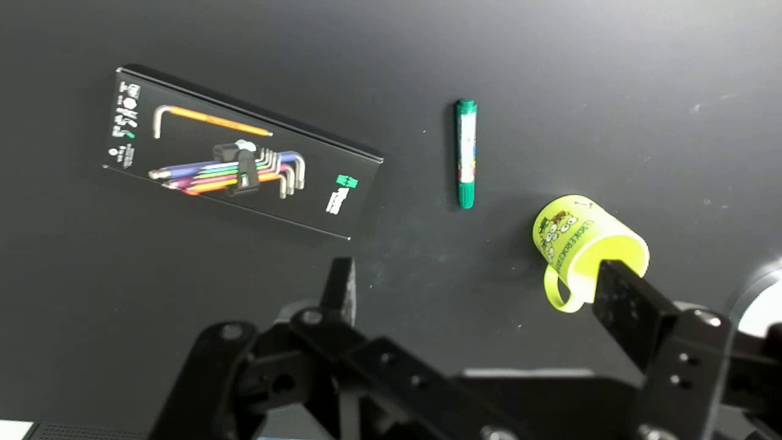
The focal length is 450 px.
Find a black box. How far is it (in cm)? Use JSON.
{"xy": [191, 141], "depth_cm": 41.3}
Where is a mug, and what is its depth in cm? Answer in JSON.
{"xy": [582, 237], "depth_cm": 45.9}
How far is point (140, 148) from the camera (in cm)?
41.1
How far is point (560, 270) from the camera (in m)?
0.479
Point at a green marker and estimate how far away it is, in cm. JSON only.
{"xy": [465, 106], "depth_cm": 44.8}
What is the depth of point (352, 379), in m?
0.091
